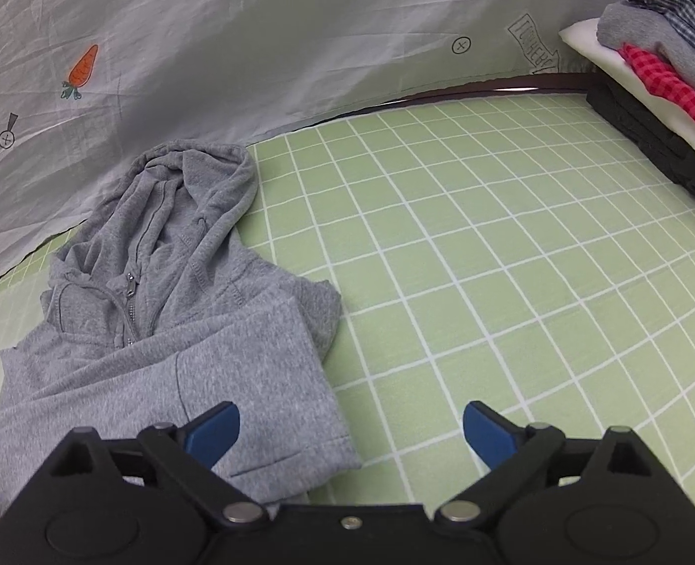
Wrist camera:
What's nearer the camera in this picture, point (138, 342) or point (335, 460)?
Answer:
point (335, 460)
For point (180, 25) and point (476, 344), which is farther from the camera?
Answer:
point (180, 25)
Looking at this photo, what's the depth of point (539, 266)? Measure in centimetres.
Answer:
24.3
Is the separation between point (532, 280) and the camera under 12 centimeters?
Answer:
No.
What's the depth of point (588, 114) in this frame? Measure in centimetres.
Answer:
40.4
